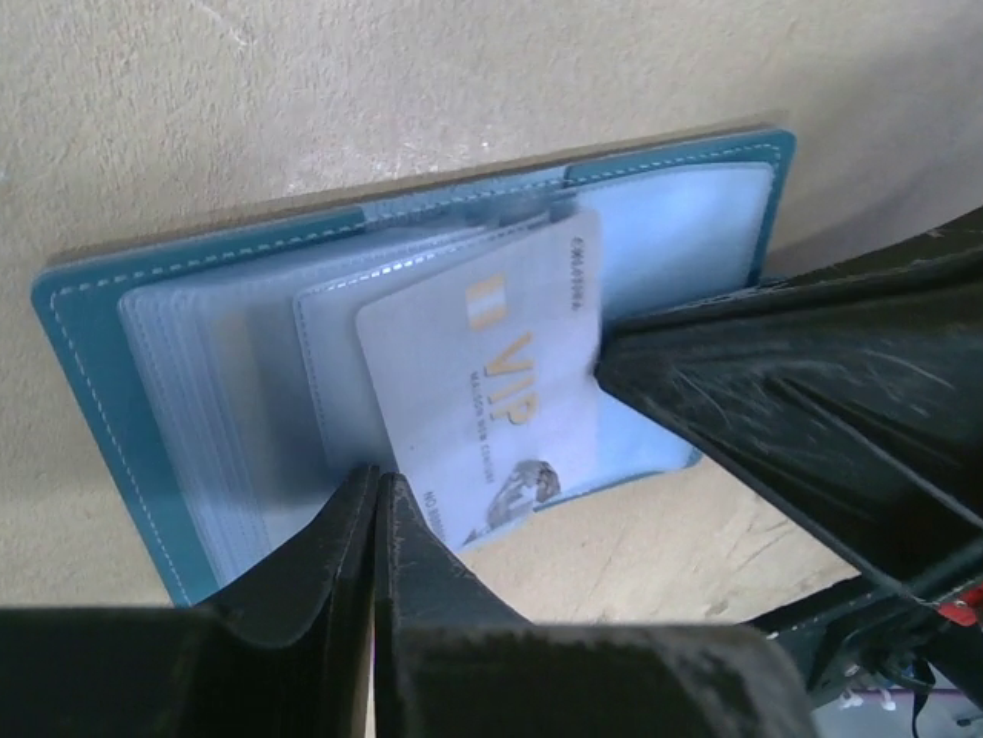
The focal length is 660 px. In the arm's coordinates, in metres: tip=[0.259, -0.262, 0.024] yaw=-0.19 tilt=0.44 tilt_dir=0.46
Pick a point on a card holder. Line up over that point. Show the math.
Card holder: pixel (673, 199)
Where the gripper would land: (358, 441)
Offset right in the picture: about 0.071 m
Offset up in the picture: about 0.056 m
Picture right, in the arm's axes = (cos(yaw), sin(yaw)) = (cos(-0.19), sin(-0.19)) = (0.982, -0.189)
Picture up, in the arm's axes = (-sin(yaw), cos(yaw)) = (0.189, 0.982)
Move = offset right * picture right + offset up * picture up = 0.071 * (0.982, -0.189) + 0.056 * (0.189, 0.982) = (0.080, 0.042) m
Target = tip + move = (0.259, -0.262) + (0.080, 0.042) = (0.339, -0.220) m
Distance to move = sqrt(0.080^2 + 0.042^2) = 0.090 m
Lined up already (within 0.02 m)? 0.090 >= 0.02, so no
